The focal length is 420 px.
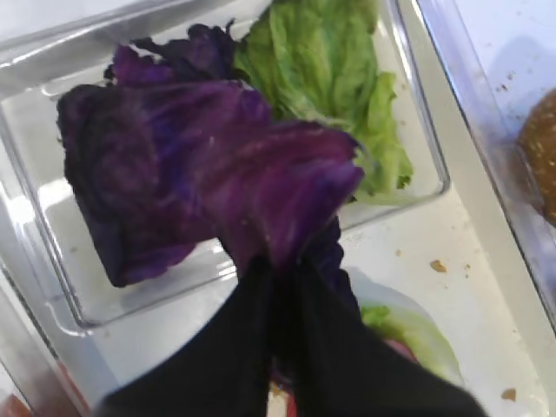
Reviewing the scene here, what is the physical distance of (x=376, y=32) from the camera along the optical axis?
0.779 feet

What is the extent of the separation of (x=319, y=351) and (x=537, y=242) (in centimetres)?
26.5

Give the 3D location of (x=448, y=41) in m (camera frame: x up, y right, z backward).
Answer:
(0.087, 0.100, -0.252)

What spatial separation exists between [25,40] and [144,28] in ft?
0.198

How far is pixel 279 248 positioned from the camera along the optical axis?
10.5cm

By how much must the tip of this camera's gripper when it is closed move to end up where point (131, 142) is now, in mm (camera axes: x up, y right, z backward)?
(49, -70, -79)

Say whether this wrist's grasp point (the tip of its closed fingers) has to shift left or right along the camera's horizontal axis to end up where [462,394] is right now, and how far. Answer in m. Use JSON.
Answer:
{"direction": "right", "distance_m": 0.023}

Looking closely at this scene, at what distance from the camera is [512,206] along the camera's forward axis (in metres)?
0.273

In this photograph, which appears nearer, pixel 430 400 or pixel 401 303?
pixel 430 400

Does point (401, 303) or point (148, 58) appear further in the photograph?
point (401, 303)

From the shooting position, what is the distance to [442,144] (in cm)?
26.3

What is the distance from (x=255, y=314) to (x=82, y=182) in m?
0.161

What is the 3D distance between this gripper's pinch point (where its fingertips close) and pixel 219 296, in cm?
13.8

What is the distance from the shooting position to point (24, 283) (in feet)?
0.765

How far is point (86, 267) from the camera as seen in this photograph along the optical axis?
0.237 meters

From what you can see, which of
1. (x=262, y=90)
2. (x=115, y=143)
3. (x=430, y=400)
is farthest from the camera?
(x=262, y=90)

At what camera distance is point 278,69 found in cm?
22.9

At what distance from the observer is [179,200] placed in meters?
0.211

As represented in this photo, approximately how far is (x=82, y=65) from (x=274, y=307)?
18.6cm

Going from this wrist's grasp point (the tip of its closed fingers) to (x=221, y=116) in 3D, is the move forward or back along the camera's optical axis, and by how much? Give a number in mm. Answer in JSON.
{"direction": "forward", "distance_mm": 79}

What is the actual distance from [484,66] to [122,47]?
21.1cm

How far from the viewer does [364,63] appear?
0.726 ft

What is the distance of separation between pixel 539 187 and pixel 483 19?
108 millimetres

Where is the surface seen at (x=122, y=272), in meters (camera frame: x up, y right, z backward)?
(-0.045, -0.083, -0.228)

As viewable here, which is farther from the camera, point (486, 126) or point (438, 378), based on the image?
point (486, 126)

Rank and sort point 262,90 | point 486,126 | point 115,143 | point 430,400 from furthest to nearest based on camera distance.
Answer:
point 486,126
point 262,90
point 115,143
point 430,400

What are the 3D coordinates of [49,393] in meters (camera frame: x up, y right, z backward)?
(-0.114, -0.128, -0.239)
